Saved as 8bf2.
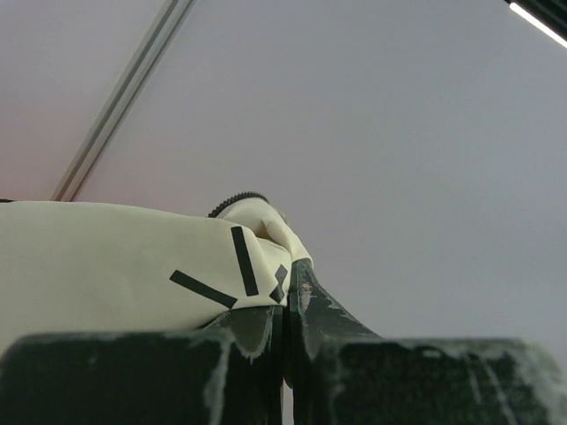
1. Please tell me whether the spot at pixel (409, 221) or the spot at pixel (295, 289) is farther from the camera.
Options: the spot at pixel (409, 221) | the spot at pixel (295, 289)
the spot at pixel (409, 221)
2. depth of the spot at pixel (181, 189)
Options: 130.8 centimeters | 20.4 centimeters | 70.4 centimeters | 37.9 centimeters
70.4 centimeters
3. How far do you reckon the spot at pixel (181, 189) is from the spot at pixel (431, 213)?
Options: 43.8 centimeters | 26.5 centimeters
43.8 centimeters
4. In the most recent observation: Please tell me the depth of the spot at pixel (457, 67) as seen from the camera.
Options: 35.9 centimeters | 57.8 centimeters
57.8 centimeters
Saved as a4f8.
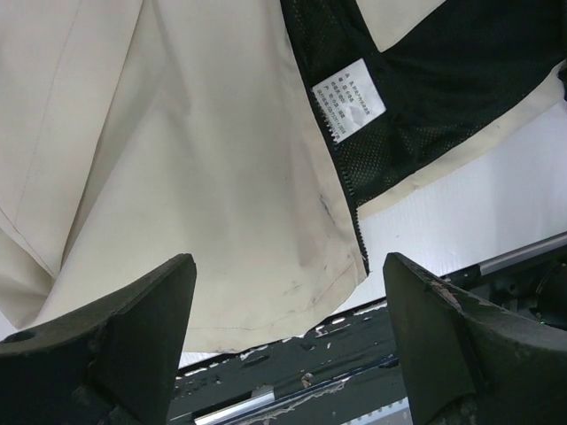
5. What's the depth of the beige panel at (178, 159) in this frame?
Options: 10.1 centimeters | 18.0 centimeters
18.0 centimeters
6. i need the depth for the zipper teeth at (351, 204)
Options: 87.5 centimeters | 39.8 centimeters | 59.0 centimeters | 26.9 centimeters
26.9 centimeters
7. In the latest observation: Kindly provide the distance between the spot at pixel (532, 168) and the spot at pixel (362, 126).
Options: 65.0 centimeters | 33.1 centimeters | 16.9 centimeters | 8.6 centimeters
16.9 centimeters
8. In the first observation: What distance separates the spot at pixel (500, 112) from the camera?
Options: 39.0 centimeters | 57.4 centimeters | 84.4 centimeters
57.4 centimeters
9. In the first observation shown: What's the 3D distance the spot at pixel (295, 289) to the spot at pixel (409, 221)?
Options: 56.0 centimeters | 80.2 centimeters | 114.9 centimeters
56.0 centimeters
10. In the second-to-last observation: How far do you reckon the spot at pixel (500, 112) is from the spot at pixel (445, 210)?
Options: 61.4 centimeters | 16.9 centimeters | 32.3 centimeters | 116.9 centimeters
16.9 centimeters
